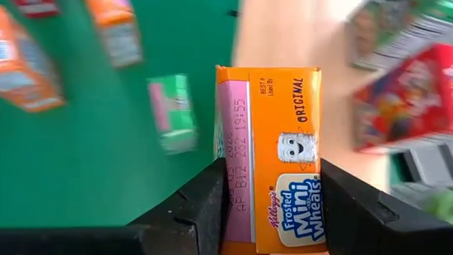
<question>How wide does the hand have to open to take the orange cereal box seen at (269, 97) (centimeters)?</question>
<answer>Just about 3.2 centimetres.</answer>
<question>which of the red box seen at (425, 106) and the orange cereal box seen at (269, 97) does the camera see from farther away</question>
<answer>The red box is further away.</answer>
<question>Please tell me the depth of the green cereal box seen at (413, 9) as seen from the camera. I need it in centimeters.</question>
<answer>Around 24.8 centimetres.</answer>
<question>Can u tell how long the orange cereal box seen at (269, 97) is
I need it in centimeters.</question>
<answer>6.2 centimetres, roughly.</answer>
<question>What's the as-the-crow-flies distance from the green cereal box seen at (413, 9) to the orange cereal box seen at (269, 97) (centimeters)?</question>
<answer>roughly 23.4 centimetres</answer>
